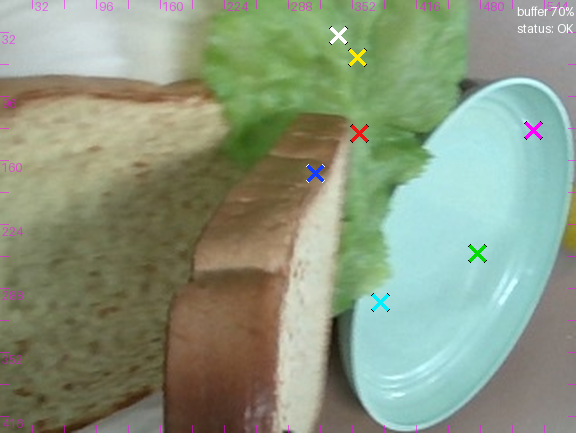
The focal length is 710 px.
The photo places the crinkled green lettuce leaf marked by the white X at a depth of 232 mm.
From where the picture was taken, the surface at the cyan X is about 370 mm away.
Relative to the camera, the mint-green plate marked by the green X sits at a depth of 426 mm.
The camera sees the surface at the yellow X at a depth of 244 mm.
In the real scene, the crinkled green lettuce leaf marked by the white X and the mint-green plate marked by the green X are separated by 232 mm, point to point.
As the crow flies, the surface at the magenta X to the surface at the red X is 178 mm.
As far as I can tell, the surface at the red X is 251 mm from the camera.
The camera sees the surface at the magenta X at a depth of 389 mm.
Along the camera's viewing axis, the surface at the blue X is 178 mm out.
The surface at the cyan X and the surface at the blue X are 204 mm apart.
